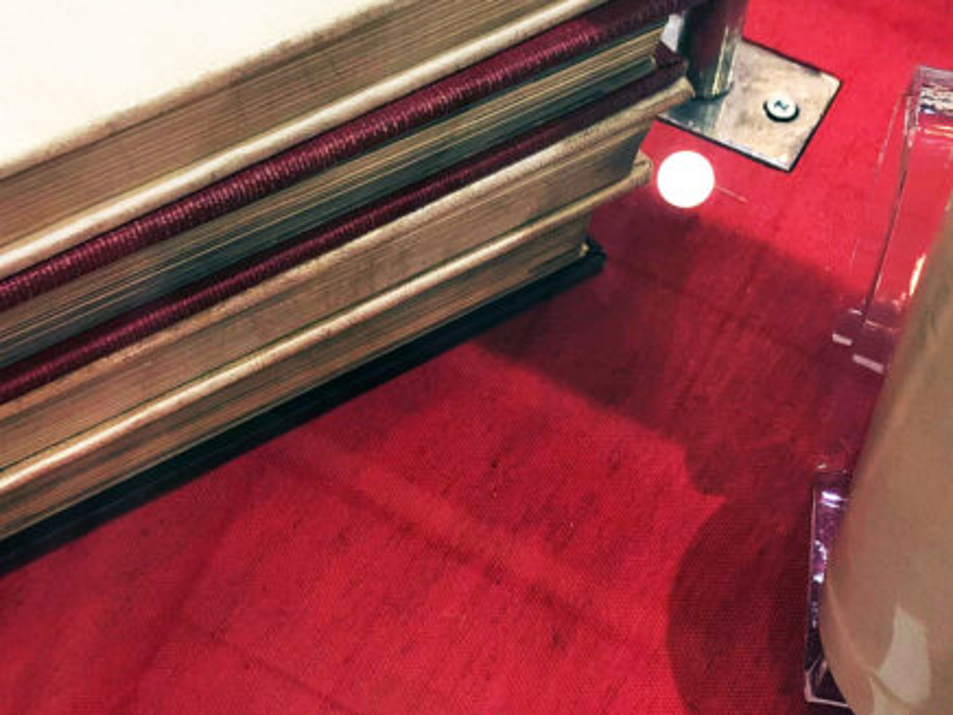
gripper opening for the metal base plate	40 millimetres
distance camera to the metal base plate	568 millimetres
